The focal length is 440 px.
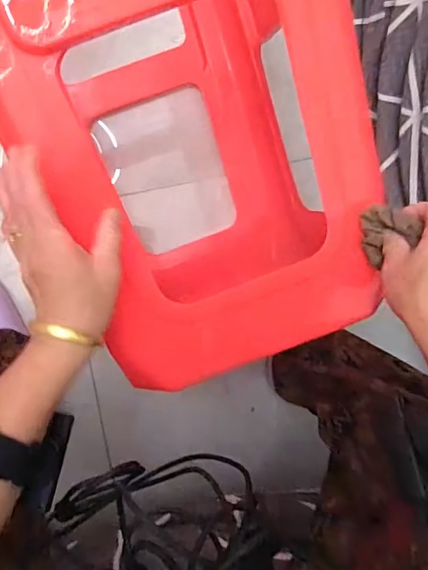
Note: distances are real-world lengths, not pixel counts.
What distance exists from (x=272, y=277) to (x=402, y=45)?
1.309 feet

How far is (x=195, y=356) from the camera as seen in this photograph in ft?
1.466

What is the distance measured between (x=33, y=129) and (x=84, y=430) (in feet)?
1.736

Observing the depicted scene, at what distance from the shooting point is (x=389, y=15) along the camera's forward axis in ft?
1.975

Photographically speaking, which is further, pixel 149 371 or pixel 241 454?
pixel 241 454

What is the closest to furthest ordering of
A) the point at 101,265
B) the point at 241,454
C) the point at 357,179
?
1. the point at 101,265
2. the point at 357,179
3. the point at 241,454

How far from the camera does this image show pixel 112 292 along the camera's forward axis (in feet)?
1.074

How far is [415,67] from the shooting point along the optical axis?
1.947 feet

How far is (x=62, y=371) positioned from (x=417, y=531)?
0.944ft

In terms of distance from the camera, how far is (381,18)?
62.0 cm

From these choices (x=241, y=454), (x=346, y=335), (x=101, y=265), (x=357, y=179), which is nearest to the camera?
(x=101, y=265)

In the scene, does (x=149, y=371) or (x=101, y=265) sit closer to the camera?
(x=101, y=265)

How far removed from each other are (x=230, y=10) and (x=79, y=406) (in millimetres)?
675

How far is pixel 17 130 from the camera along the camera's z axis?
1.158 ft

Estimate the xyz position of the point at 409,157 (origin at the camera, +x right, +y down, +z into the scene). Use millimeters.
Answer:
(263, -182, 655)

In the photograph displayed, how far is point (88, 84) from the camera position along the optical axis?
669 millimetres

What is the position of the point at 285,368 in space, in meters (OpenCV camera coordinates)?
(0.092, 0.113, 0.682)

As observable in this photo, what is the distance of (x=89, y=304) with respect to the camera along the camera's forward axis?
1.035ft

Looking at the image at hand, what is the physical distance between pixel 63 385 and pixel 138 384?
0.145 metres

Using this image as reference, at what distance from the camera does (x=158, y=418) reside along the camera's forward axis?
0.766 metres

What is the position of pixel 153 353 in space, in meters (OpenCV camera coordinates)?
(-0.063, 0.064, 0.441)

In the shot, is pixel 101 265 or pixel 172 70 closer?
pixel 101 265

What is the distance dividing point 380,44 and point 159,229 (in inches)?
16.93
